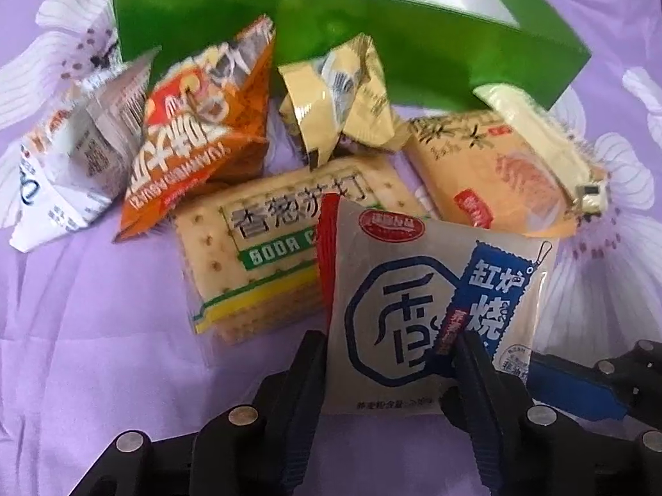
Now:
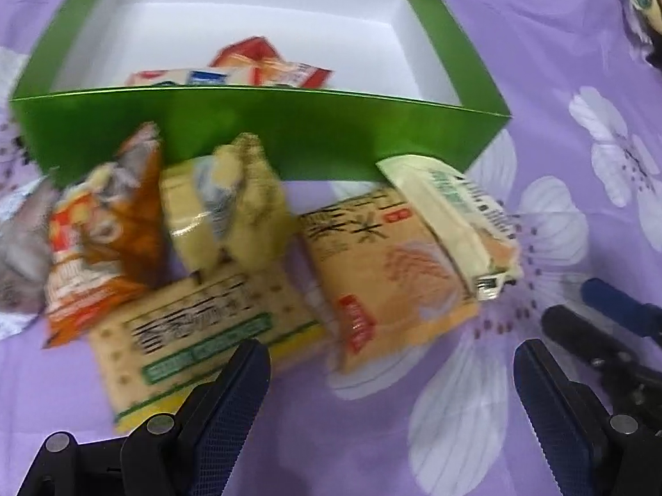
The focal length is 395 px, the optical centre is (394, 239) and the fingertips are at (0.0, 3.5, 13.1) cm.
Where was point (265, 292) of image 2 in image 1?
[378, 186]
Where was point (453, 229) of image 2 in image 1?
[551, 146]
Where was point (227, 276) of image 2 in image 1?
[338, 168]
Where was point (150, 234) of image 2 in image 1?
[256, 123]
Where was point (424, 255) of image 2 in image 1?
[529, 164]
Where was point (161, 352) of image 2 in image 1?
[263, 236]
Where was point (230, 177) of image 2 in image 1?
[350, 66]
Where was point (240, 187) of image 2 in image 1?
[359, 76]
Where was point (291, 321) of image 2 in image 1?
[406, 214]
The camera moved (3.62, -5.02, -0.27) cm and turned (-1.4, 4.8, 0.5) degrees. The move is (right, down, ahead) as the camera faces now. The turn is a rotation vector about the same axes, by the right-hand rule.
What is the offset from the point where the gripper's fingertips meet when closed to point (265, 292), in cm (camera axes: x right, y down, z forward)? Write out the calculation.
Match in image 1: (378, 186)
Lens distortion: small
Without the rotation = (378, 186) rotated by (1.4, -4.8, -0.5) degrees = (344, 176)
Parallax in y = 176 - 292 = -116 px
Pixels from centre = 176 - 239 = -63 px
Depth = (focal length * move down - pixels from centre * move ahead) / parallax = (395 * (-5.02) - (-63) * (-0.27)) / (-116) = (-1982.9 - 17.01) / (-116) = -1999.91 / (-116) = 17.2 cm
Right of the camera: about -5.8 cm
Down from the camera: about 2.4 cm
Offset = (right, down, depth) - fingertips = (-5.8, 2.4, 17.2) - (0.0, 3.5, 13.1) = (-5.8, -1.1, 4.1) cm
Between the fingers? no
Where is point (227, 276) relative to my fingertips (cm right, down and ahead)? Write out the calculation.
Match in image 1: (338, 168)
Lens distortion: small
Without the rotation = (338, 168) rotated by (1.4, -4.8, -0.5) degrees = (303, 157)
Parallax in y = 157 - 276 = -119 px
Pixels from centre = 157 - 239 = -82 px
Depth = (focal length * move down - pixels from centre * move ahead) / parallax = (395 * (-5.02) - (-82) * (-0.27)) / (-119) = (-1982.9 - 22.14) / (-119) = -2005.04 / (-119) = 16.8 cm
Right of the camera: about -7.6 cm
Down from the camera: about 1.7 cm
Offset = (right, down, depth) - fingertips = (-7.6, 1.7, 16.8) - (0.0, 3.5, 13.1) = (-7.6, -1.8, 3.7) cm
Between the fingers? no
